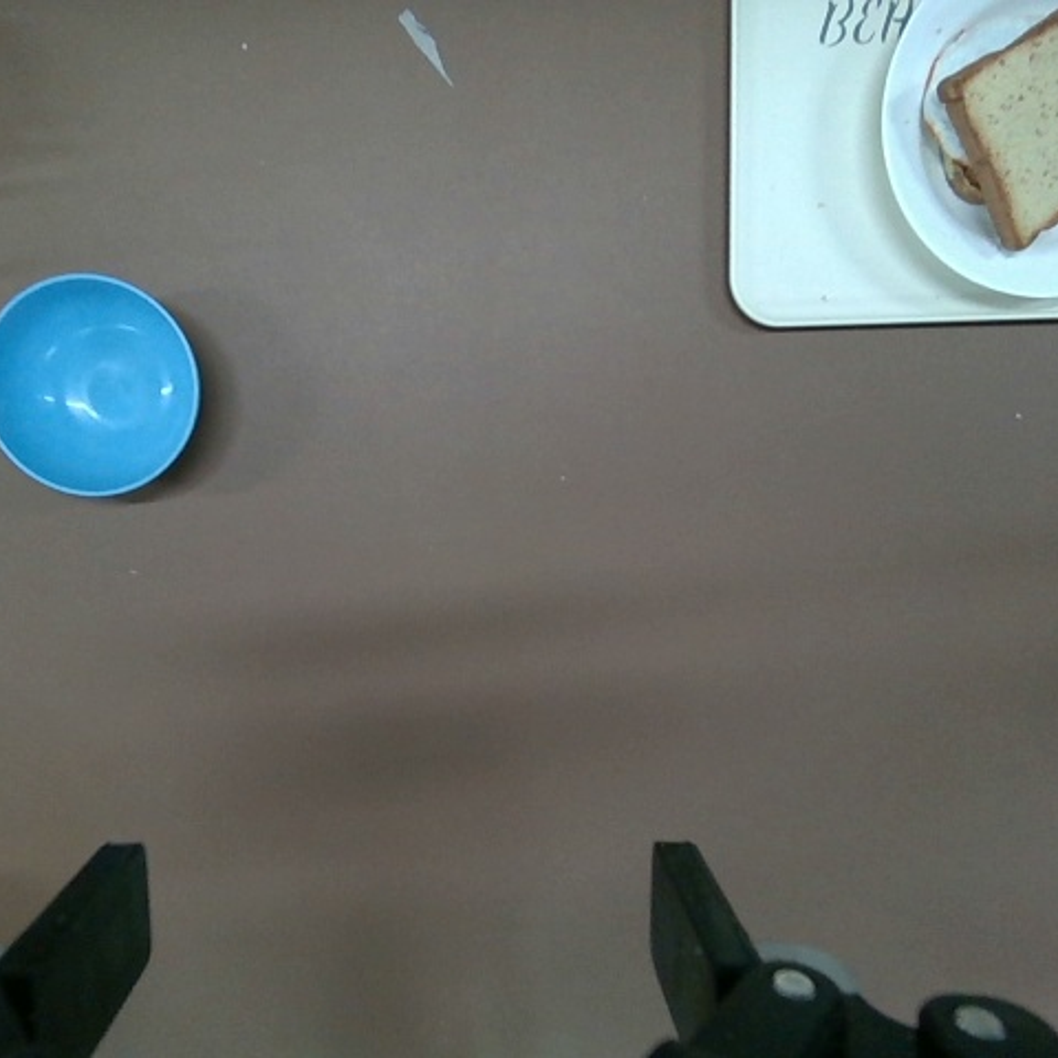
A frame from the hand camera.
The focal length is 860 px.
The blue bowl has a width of five inches.
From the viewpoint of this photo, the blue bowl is twenty-two inches away.
